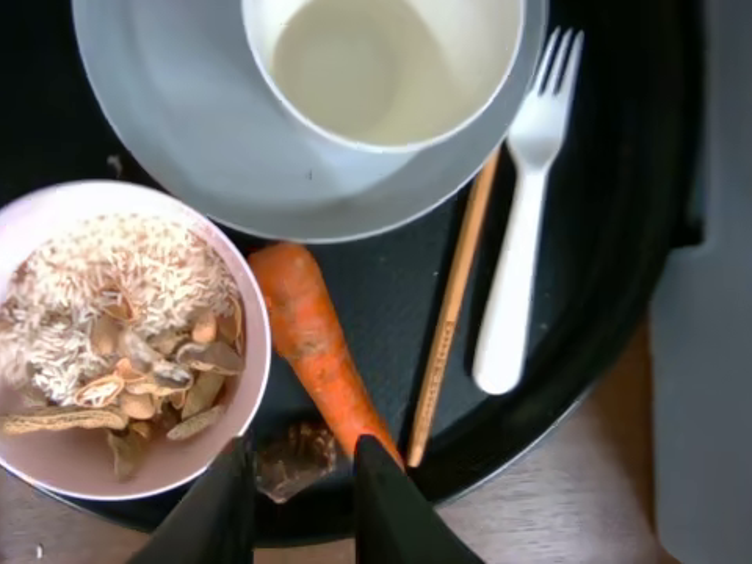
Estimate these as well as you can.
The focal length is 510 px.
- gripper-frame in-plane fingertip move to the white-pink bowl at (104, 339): Left by 8.0 centimeters; down by 3.7 centimeters
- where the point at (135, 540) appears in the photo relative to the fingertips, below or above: Below
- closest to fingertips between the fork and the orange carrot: The orange carrot
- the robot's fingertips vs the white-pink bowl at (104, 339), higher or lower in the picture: Lower
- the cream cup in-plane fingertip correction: Right by 3.1 centimeters; up by 5.8 centimeters
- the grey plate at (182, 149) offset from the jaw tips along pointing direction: 15.4 centimeters
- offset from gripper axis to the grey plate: Left by 5.4 centimeters; up by 2.7 centimeters
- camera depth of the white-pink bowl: 20.2 centimeters
